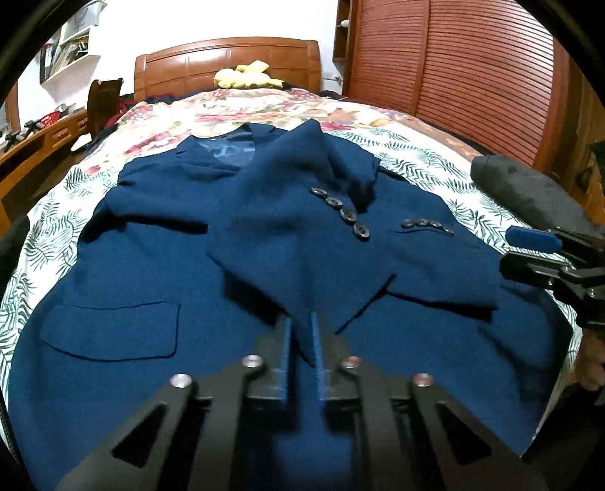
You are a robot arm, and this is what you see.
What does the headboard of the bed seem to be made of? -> It seems to be made of wood.
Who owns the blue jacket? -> The photo can't show who owns it.
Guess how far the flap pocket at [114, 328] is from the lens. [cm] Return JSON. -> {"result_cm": 11.6}
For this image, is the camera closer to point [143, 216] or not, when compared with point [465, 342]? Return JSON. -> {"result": false}
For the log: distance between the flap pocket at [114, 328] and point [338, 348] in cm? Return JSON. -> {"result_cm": 14.6}
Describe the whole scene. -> A dark blue jacket is laid out on a bed with a floral and leaf-patterned cover, and a gripper's two jaws reach in from the bottom of the view. Behind it are a headboard, a yellow item near the pillow end, and a large slatted reddish-brown panel. Part of another gripper and someone's hand show at the right edge.
